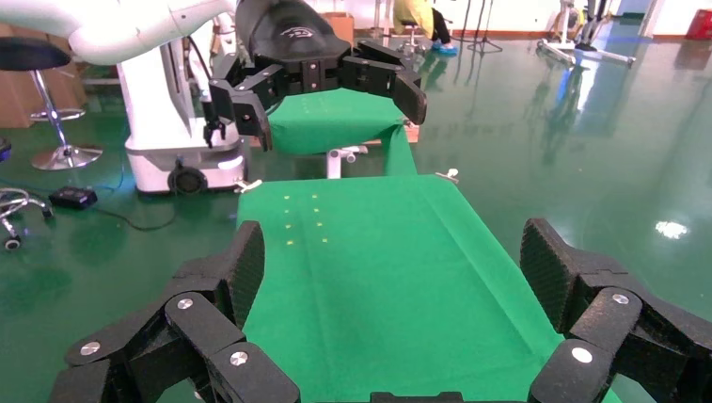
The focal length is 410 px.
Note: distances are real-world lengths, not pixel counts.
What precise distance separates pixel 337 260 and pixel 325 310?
5.35 inches

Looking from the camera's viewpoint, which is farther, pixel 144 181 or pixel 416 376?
pixel 144 181

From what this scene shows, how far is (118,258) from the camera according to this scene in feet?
5.779

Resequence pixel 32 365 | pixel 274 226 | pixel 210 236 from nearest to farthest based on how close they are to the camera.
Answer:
pixel 274 226
pixel 32 365
pixel 210 236

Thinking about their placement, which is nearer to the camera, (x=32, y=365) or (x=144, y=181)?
(x=32, y=365)

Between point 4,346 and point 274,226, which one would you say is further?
point 4,346

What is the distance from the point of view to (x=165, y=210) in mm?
2060

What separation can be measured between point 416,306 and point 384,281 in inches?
3.38

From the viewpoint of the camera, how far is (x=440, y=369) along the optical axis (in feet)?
2.065

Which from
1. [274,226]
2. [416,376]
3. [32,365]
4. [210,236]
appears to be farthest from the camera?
[210,236]

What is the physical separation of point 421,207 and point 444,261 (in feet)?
0.680

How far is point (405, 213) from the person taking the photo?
1001 millimetres

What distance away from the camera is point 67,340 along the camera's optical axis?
1417 mm

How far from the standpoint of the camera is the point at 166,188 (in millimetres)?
2081

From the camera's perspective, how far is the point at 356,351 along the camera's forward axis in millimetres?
657

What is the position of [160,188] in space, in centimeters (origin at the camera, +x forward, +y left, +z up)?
(207.5, 97.8, 6.2)

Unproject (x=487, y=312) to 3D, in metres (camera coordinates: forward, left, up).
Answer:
(0.728, -0.237, -0.200)

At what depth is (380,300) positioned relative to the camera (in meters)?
0.750

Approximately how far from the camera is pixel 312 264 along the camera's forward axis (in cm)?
83.3

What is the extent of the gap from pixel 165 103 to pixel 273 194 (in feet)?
3.625

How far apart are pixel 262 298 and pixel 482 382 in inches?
15.67

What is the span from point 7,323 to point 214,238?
767 millimetres

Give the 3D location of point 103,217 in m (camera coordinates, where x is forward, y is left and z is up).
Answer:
(2.019, 1.227, -0.077)
